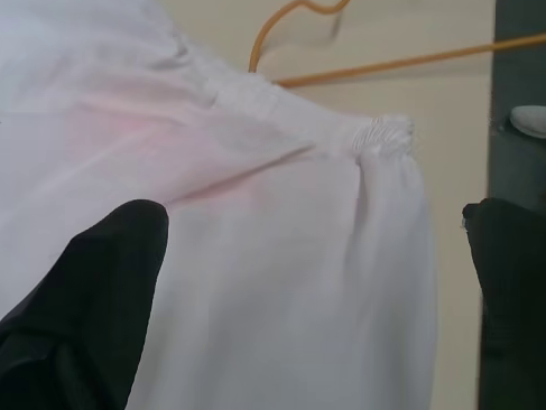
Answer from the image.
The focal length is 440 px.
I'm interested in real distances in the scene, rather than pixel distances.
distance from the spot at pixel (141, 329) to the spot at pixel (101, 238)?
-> 2 cm
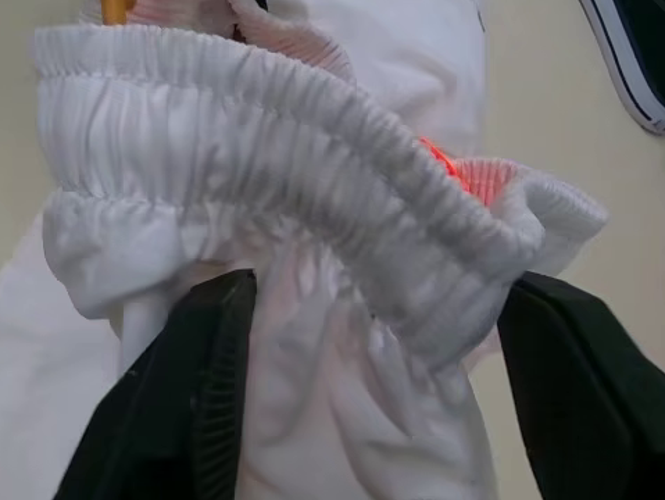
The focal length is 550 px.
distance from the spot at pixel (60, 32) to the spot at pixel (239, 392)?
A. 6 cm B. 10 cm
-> A.
